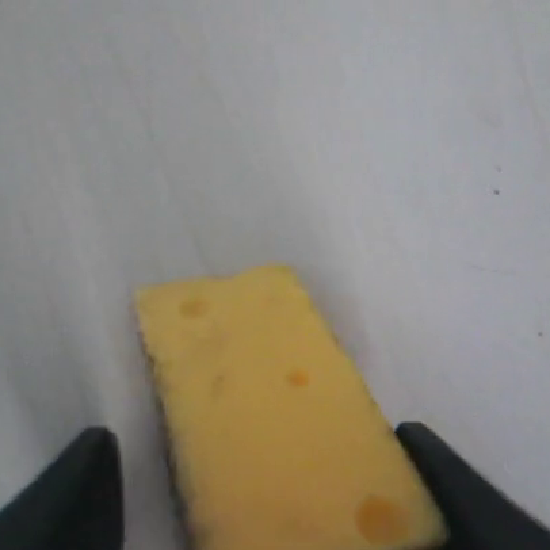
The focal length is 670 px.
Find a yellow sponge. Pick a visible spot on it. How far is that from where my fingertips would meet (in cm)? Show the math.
Where the fingertips would meet: pixel (247, 474), depth ≈ 12.0 cm
Yellow sponge: pixel (274, 435), depth ≈ 10.2 cm
Ahead = object depth − fingertip depth = 10.2 − 12.0 = -1.8 cm
Right of the fingertips ≈ 0.4 cm
Down from the fingertips ≈ -1.1 cm
Distance = √(ahead² + right² + down²) = √((-1.8)² + 0.4² + (-1.1)²) = 2.1 cm
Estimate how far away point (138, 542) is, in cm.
12.8
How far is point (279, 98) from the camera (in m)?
0.156
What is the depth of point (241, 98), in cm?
15.5
